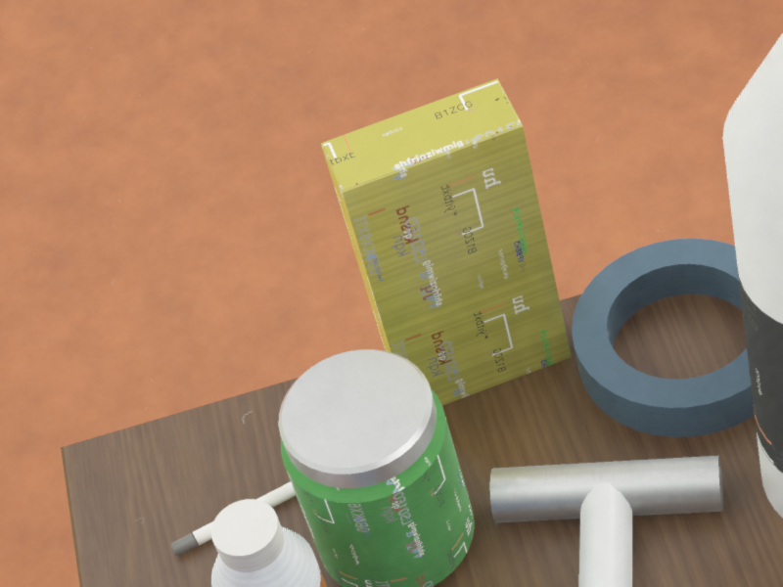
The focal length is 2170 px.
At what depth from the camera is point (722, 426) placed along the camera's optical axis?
107.8cm

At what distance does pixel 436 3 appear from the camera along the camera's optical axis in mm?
2356

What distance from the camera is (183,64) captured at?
2.371 metres

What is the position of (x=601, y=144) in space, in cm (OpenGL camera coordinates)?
(20.9, 14.9, -216.8)

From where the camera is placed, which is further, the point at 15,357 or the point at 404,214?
the point at 15,357

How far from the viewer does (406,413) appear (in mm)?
989

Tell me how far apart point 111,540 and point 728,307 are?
340mm

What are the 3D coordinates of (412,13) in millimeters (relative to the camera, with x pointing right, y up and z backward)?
(23, 303, -2353)

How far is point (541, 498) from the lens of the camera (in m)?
1.047

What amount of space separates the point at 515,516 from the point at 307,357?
101.6 centimetres

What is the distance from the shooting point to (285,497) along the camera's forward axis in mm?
1100

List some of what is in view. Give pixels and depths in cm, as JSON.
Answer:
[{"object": "box", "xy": [452, 241], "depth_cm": 104.2}, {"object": "hammer", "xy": [607, 503], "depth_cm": 103.4}]

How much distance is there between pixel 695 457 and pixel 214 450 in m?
0.255

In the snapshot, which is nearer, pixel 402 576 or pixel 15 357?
pixel 402 576

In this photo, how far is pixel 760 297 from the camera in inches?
36.15

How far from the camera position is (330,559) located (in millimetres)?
1040

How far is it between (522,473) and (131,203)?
1.247m
